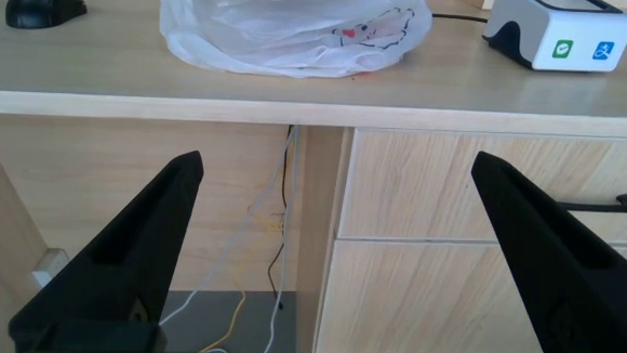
Prompt: Taking 550mm as the threshold, is the surface at (607, 173) beyond it from the camera?
Response: no

Prompt: How far does the camera sit from the surface at (264, 199), in mm? No need to be exact.
Response: About 932mm from the camera.

Prompt: how about the drawers at (456, 192), is it farther than 570mm from the camera
Response: no

Prompt: Would you say the surface at (575, 278) lies more than 130mm from where the camera is?
Response: no

Prompt: How far does the camera sit from the surface at (389, 336), in mm? No need to be exact.
Response: I'd say 497mm.

Prompt: Please tell me the depth of the surface at (360, 147) as seen from the camera. [mm] No need to be exact.
Response: 282mm or so.

Prompt: What distance separates the surface at (245, 135) from the camera, in mm? No need to be exact.
Response: The depth is 826mm.

Prompt: Where along the depth axis is the surface at (283, 157), counting from the camera, in mm? No need to be exact.
Response: I'd estimate 855mm.

